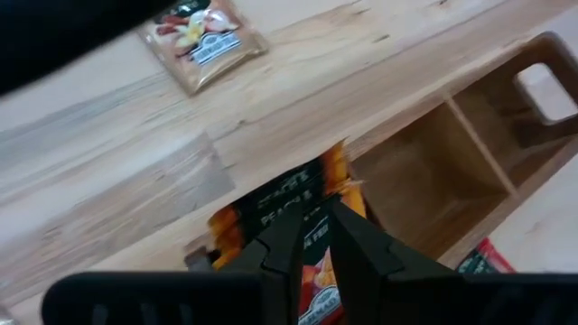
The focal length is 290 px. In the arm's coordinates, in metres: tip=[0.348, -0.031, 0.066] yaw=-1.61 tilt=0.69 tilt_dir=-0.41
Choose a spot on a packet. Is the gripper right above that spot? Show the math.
Packet: pixel (200, 35)
Spot straight below the gripper: (307, 219)
Error right in the picture ≈ -0.053 m
Error up in the picture ≈ 0.121 m
Picture right, in the arm's axes = (cos(yaw), sin(yaw)) = (cos(-1.61), sin(-1.61)) = (-0.039, -0.999)
Picture up, in the arm's axes = (-sin(yaw), cos(yaw)) = (0.999, -0.039)
Move = error right * picture right + error up * picture up = -0.053 * (-0.039, -0.999) + 0.121 * (0.999, -0.039) = (0.123, 0.048) m
Goal = tip + move = (0.348, -0.031) + (0.123, 0.048) = (0.471, 0.017) m
Length of the move = sqrt(0.123^2 + 0.048^2) = 0.132 m
Lined up (within 0.02 m)? 0.132 >= 0.02, so no
